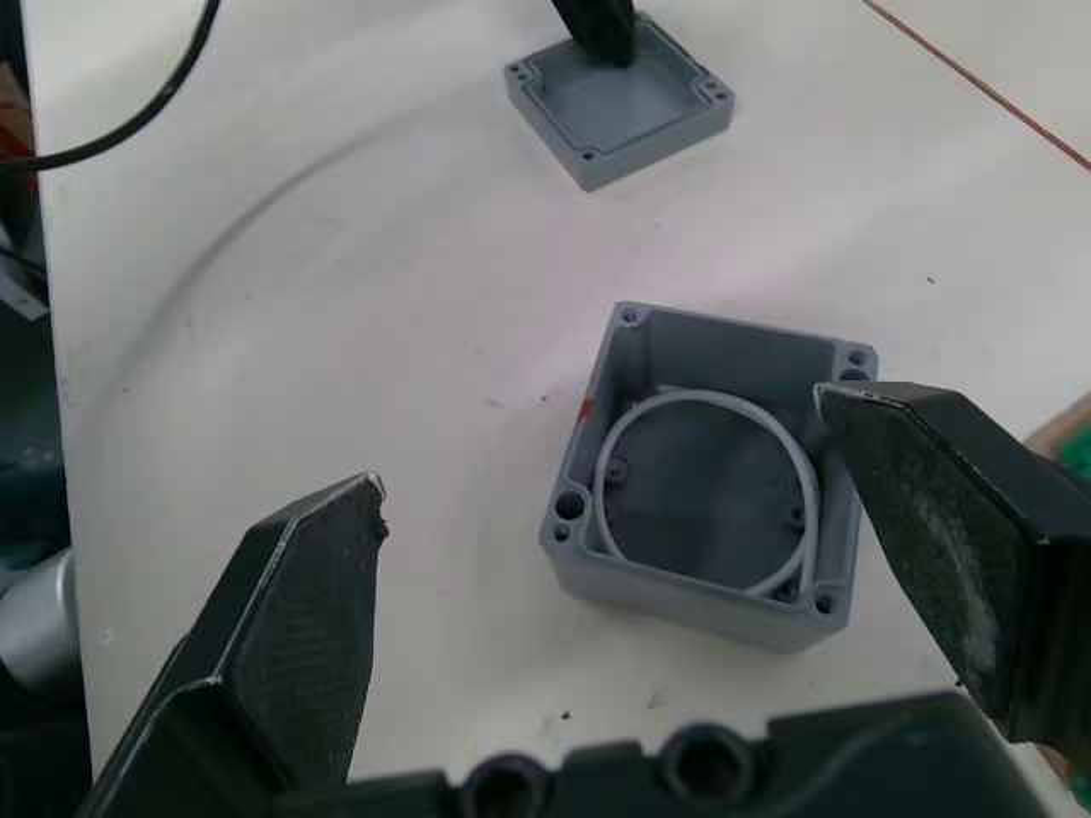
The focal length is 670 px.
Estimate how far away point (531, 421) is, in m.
0.22
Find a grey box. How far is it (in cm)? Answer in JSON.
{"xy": [607, 120], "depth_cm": 28.4}
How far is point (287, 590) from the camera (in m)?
0.07
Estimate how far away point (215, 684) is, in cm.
6.0
